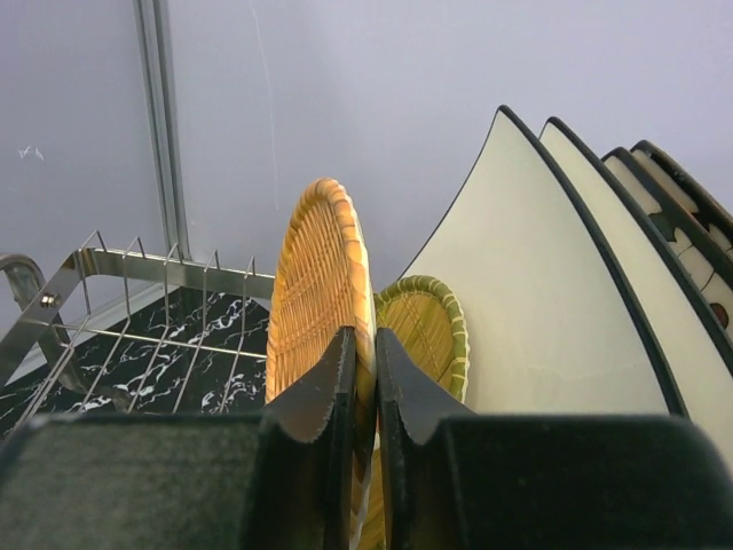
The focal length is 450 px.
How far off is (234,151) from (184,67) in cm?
13.2

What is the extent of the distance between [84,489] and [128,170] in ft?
2.576

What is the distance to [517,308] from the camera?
19.6 centimetres

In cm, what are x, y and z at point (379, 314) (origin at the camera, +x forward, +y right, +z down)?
(31.3, 0.6, 2.4)

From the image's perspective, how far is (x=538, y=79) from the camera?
388 mm

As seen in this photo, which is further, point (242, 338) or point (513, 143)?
point (242, 338)

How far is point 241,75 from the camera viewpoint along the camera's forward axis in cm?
57.5

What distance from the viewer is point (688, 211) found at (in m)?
0.210

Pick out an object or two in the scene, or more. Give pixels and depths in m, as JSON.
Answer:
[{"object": "wicker plate", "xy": [315, 299], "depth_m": 0.226}, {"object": "green-rimmed plate", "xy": [426, 328], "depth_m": 0.258}]

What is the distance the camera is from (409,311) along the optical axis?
11.14 inches

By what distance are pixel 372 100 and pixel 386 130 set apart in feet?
0.113

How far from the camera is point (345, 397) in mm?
91

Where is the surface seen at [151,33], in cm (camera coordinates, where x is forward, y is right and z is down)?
(60.4, -29.9, -33.5)

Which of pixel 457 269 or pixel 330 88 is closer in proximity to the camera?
pixel 457 269

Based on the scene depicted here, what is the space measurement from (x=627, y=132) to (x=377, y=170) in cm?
25.9

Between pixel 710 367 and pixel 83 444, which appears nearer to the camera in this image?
pixel 83 444

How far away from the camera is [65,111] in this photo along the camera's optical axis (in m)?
0.582

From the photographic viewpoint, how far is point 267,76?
55.1 centimetres
